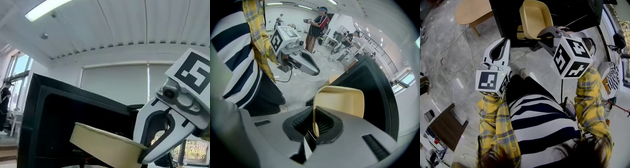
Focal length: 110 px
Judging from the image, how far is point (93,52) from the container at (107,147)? ~9.1 ft
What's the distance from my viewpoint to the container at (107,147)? ~0.4 ft
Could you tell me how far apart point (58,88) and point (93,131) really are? ~0.3 ft
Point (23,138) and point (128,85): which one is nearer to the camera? point (23,138)
